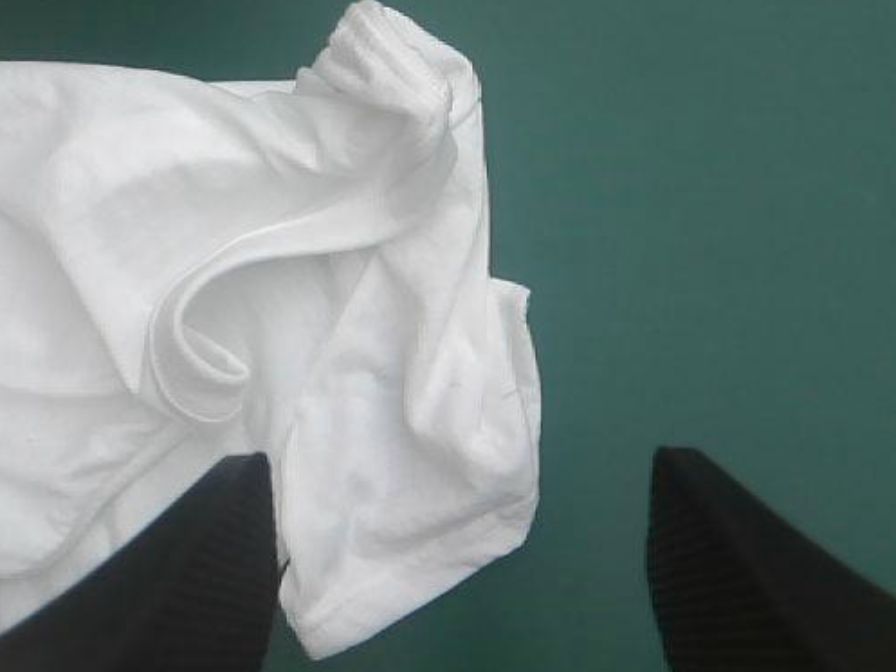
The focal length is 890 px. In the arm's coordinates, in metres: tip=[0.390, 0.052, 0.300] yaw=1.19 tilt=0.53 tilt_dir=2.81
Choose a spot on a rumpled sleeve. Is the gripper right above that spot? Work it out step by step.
Rumpled sleeve: pixel (406, 431)
Spot straight below the gripper: (457, 464)
Offset right in the picture ≈ -0.018 m
Offset up in the picture ≈ 0.011 m
Picture right, in the arm's axes = (cos(yaw), sin(yaw)) = (cos(1.19), sin(1.19)) = (0.372, 0.928)
Picture up, in the arm's axes = (-sin(yaw), cos(yaw)) = (-0.928, 0.372)
Move = offset right × picture right + offset up × picture up = -0.018 × (0.372, 0.928) + 0.011 × (-0.928, 0.372) = (-0.017, -0.013) m
Goal = tip + move = (0.390, 0.052) + (-0.017, -0.013) = (0.373, 0.039) m
Distance to move = √((-0.017)² + (-0.013)²) = 0.021 m
Lined up (within 0.02 m)? 0.021 ≥ 0.02, so no
